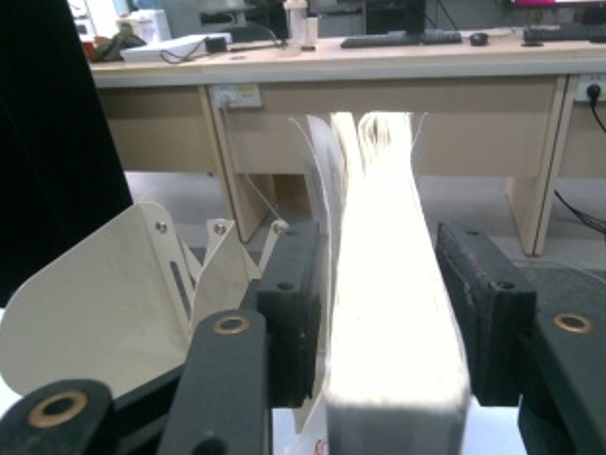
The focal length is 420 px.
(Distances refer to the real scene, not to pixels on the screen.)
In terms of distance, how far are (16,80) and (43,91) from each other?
6.7cm

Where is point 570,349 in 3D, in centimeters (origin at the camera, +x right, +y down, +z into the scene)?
(4.0, 1.8, 5.9)

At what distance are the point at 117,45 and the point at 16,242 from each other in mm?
853

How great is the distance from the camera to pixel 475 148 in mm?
1364

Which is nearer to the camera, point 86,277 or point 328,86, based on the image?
point 86,277

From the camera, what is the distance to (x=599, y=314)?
122.6 centimetres

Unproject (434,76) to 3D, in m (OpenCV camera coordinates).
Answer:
(0.408, -0.467, 1.266)

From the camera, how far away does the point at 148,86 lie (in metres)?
1.549

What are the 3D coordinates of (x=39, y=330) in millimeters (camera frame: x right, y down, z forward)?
(-151, 59, 256)

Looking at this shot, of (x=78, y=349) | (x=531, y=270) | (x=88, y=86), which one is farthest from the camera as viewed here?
(x=531, y=270)

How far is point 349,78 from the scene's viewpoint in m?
1.340

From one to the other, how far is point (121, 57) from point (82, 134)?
1.712 feet

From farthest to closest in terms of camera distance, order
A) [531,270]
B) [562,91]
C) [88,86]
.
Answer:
[531,270] → [88,86] → [562,91]

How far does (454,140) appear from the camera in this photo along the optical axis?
4.480ft

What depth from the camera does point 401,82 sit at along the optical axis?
1.313m

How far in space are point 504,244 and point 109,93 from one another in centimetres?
160.5

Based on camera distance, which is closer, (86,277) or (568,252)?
(86,277)

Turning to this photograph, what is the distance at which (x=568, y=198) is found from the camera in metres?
1.777

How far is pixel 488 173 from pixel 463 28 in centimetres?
71.4

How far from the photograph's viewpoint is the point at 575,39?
1.256 m

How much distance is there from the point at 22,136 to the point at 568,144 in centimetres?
167.1

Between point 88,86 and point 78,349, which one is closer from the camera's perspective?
point 78,349

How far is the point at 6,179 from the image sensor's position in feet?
4.511
